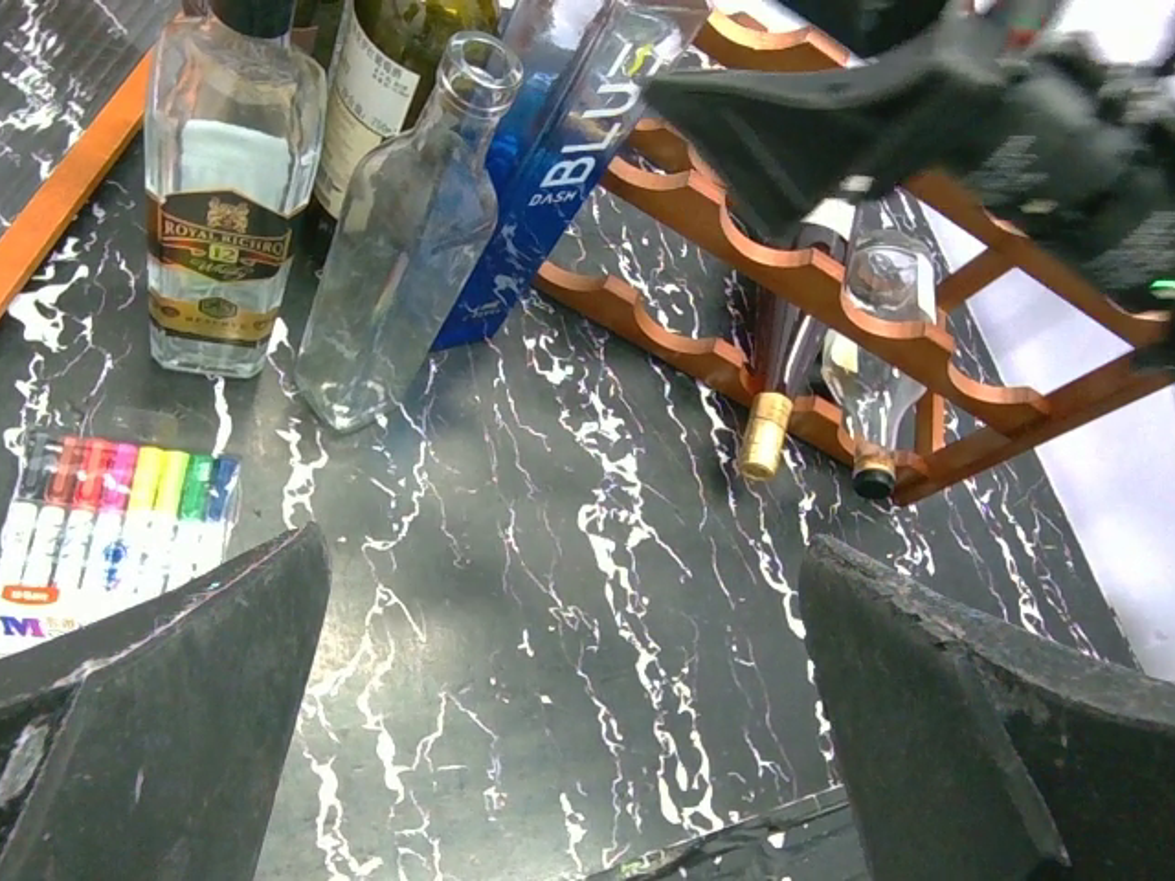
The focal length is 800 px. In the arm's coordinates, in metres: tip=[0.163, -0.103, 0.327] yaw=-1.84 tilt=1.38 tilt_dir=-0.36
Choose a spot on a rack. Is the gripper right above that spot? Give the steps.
Rack: at (680, 193)
Spot straight below the gripper: (297, 740)
Offset right in the image ≈ 0.158 m
Offset up in the image ≈ 0.310 m
Image right, in the arm's axes = (cos(yaw), sin(yaw)) = (cos(-1.84), sin(-1.84)) = (-0.266, -0.964)
Image up, in the arm's axes = (-sin(yaw), cos(yaw)) = (0.964, -0.266)
Move = offset right × image right + offset up × image up = 0.158 × (-0.266, -0.964) + 0.310 × (0.964, -0.266) = (0.257, -0.235) m
Goal = tip + move = (0.163, -0.103) + (0.257, -0.235) = (0.420, -0.338) m
Distance to move = √(0.257² + (-0.235)²) = 0.348 m
Lined up (within 0.02 m)? 0.348 ≥ 0.02, so no
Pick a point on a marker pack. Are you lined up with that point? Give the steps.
Marker pack: at (123, 505)
Spot straight below the gripper: (297, 740)
Offset right in the image ≈ -0.104 m
Offset up in the image ≈ 0.105 m
Image right, in the arm's axes = (cos(yaw), sin(yaw)) = (cos(-1.84), sin(-1.84)) = (-0.266, -0.964)
Image up, in the arm's axes = (-sin(yaw), cos(yaw)) = (0.964, -0.266)
Move = offset right × image right + offset up × image up = -0.104 × (-0.266, -0.964) + 0.105 × (0.964, -0.266) = (0.129, 0.072) m
Goal = tip + move = (0.163, -0.103) + (0.129, 0.072) = (0.292, -0.031) m
Distance to move = √(0.129² + 0.072²) = 0.148 m
Lined up (within 0.02 m)? 0.148 ≥ 0.02, so no
